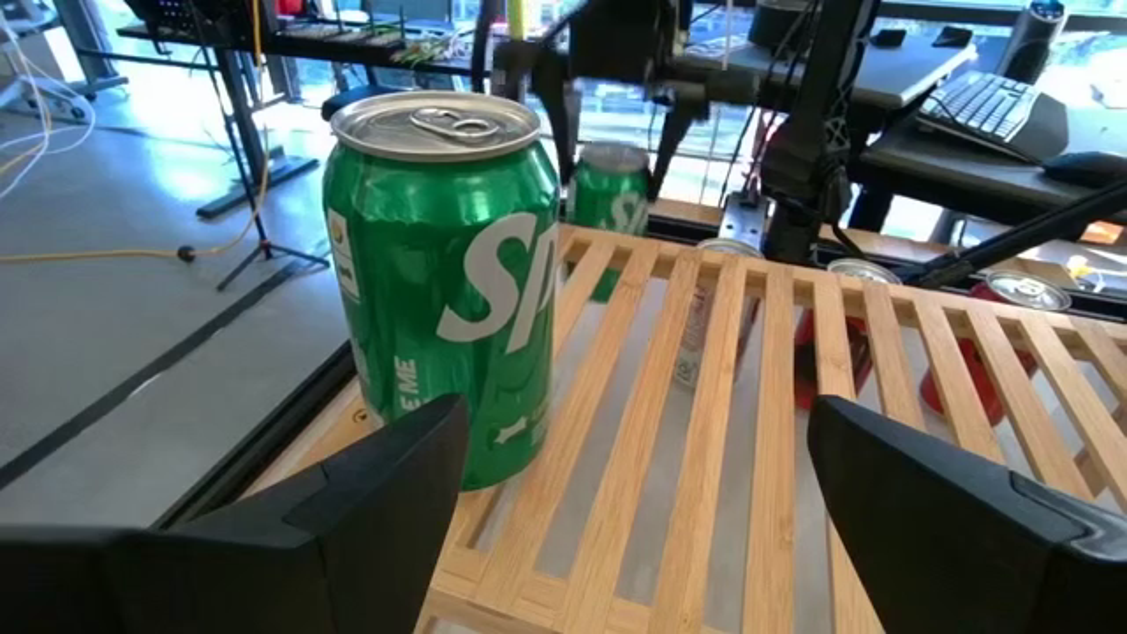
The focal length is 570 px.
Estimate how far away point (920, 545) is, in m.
0.074
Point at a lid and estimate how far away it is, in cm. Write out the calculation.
Position in the image: (428, 125)
Edges: (333, 126), (539, 126)
Span in pixels = 539 - 333 = 206 px
Physical span ≈ 5.4 cm
Distance from the camera = focal length · physical span / span in pixels = 570 · 5.4 / 206 = 14.9 cm
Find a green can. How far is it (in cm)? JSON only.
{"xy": [441, 175], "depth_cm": 14.1}
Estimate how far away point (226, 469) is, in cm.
39.7
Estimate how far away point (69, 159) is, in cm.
301.9
